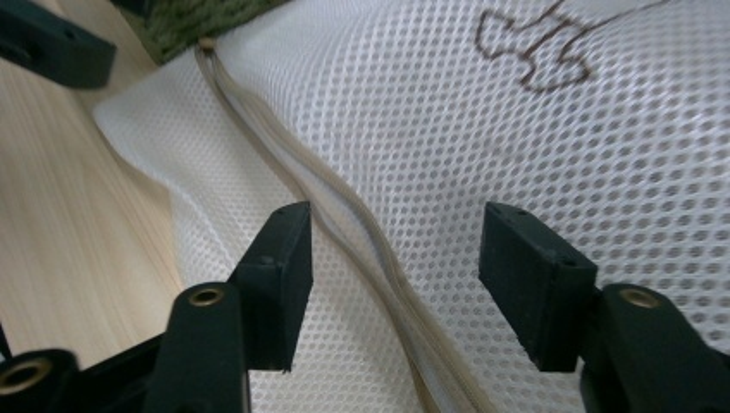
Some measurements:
| real distance the zip at (345, 214) to the spot at (49, 69) | 119 millimeters. |
| the spot at (49, 69) depth value | 118 millimeters. |
| depth excess of the spot at (138, 35) over the zip at (345, 214) | 60 millimeters. |
| farther of the spot at (104, 93) and the spot at (574, 312) | The spot at (104, 93). |
| the spot at (178, 198) depth (from camera) | 198 millimeters. |
